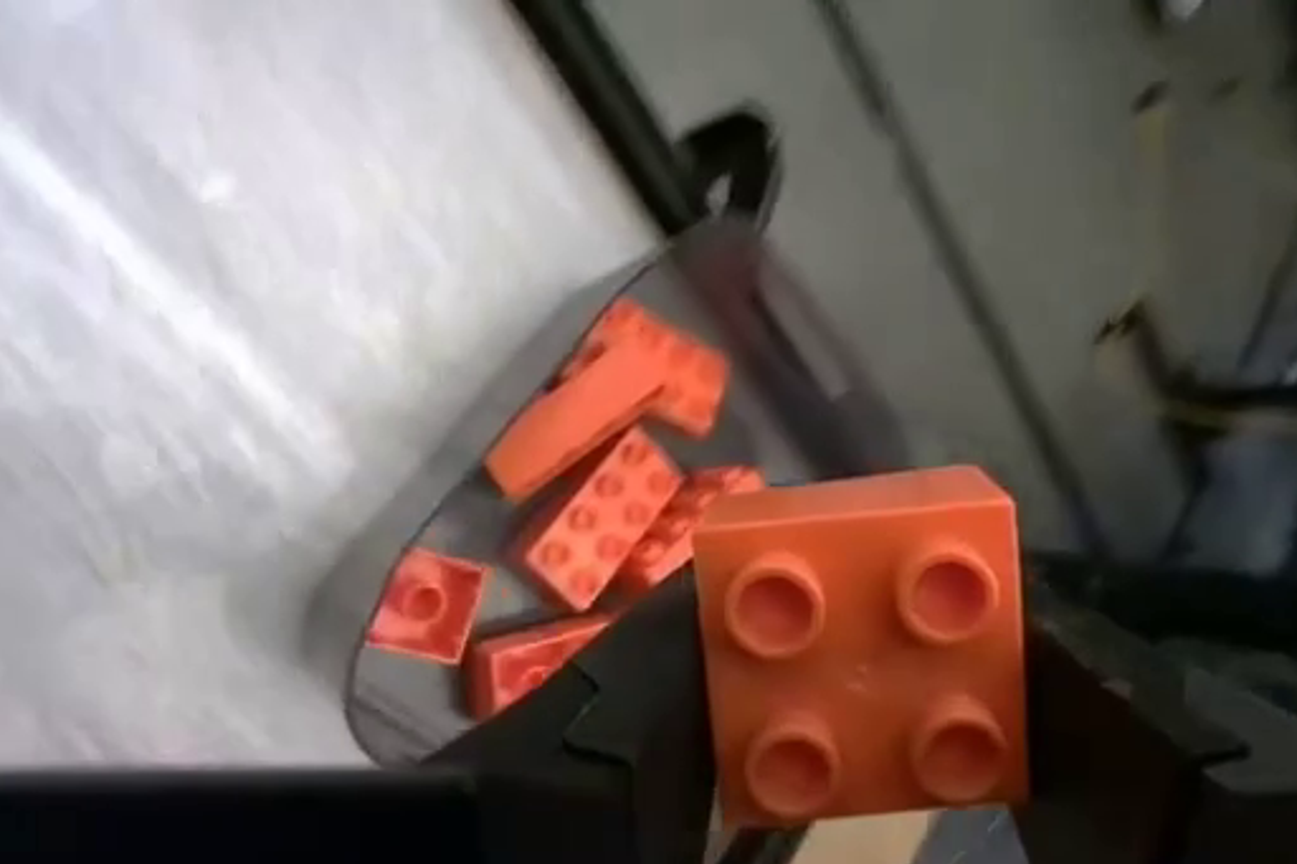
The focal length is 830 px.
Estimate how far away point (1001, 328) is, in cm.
197.5
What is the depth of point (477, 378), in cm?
29.9
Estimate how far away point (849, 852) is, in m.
0.42
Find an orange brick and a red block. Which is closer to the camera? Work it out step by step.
Orange brick: pixel (857, 571), depth ≈ 8.1 cm
Red block: pixel (515, 660), depth ≈ 28.3 cm
Depths: 8.1 < 28.3
Closer to the camera: orange brick
